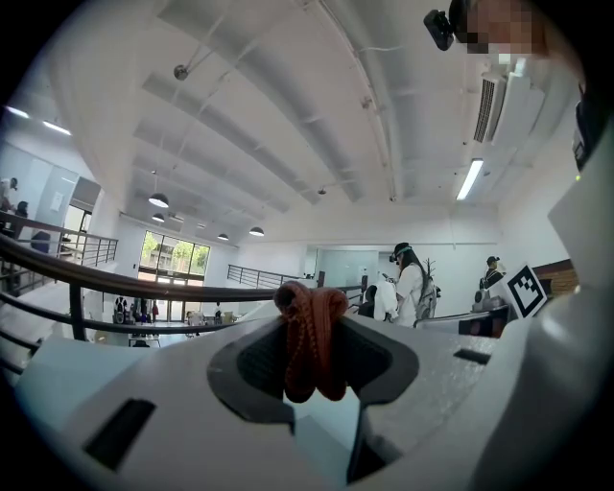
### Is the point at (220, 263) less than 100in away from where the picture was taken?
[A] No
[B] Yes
A

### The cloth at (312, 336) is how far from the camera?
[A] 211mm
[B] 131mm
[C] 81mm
C

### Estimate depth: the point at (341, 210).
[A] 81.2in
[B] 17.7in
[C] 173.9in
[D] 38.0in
C

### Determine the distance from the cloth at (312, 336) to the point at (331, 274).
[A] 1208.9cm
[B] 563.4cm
B

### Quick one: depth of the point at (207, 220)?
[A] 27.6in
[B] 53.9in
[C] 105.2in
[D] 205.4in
D

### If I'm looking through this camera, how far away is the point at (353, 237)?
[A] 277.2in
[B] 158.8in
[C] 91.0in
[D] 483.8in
B

